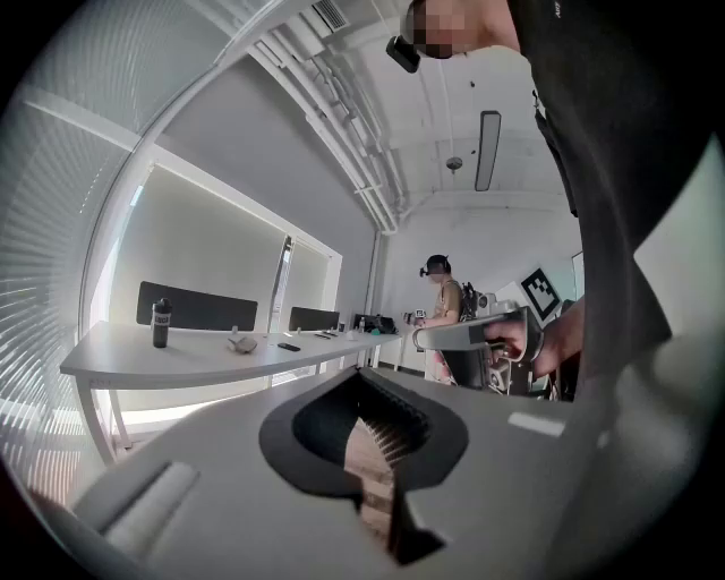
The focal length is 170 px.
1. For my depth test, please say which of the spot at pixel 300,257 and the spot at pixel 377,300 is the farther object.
the spot at pixel 377,300
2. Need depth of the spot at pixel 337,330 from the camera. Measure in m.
2.19 m
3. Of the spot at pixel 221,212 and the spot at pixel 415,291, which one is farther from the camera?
the spot at pixel 415,291
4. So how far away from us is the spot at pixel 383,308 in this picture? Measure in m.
3.67 m
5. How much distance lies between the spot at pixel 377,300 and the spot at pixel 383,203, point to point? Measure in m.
1.97 m
